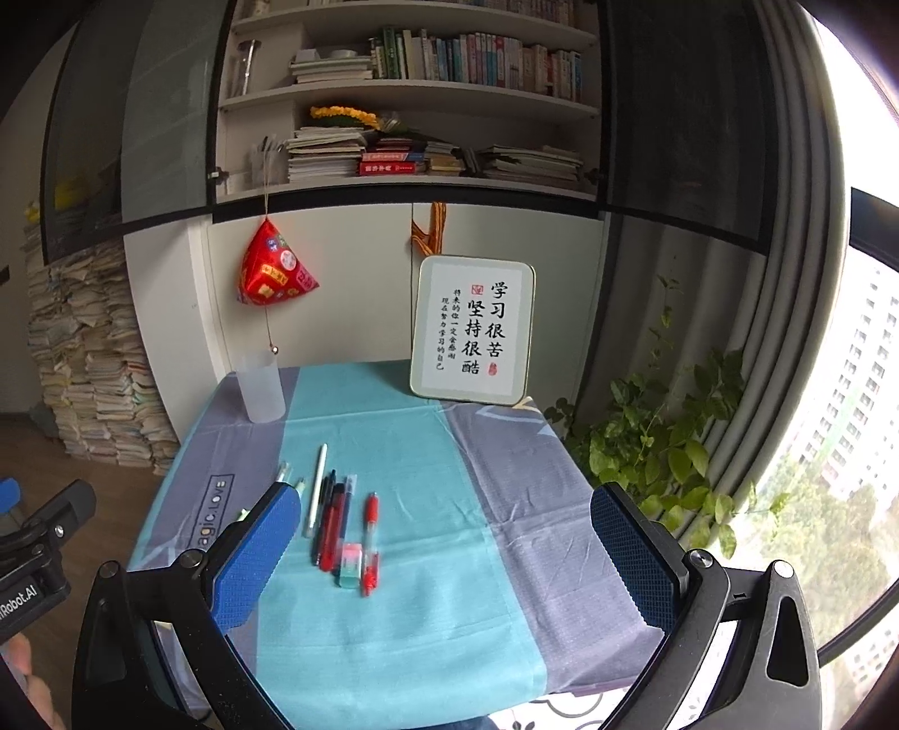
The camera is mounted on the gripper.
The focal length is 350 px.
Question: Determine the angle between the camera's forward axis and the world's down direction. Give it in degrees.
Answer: 63

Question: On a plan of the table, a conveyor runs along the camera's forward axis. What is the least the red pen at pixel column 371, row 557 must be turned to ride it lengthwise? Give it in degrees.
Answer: 9

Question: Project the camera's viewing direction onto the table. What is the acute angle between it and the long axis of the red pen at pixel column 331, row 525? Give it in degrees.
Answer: 6

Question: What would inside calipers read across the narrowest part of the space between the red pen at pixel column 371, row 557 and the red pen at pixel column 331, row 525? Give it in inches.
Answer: 1.1

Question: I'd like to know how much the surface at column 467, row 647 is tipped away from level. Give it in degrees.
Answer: 0

